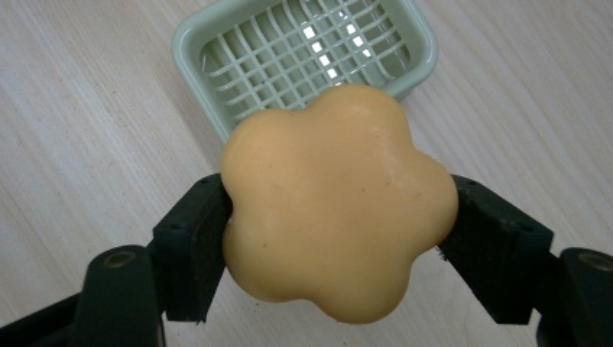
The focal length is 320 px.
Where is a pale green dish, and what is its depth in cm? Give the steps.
Location: (265, 51)
Opposite edges: (186, 79), (425, 21)
Span in pixels = √((425 - 186)² + (79 - 21)²) = 246 px
Physical span ≈ 12.4 cm
Depth = focal length × physical span / span in pixels = 320 × 12.4 / 246 = 16.1 cm
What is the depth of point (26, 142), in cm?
16.9
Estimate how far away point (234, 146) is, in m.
0.079
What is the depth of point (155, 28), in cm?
17.9
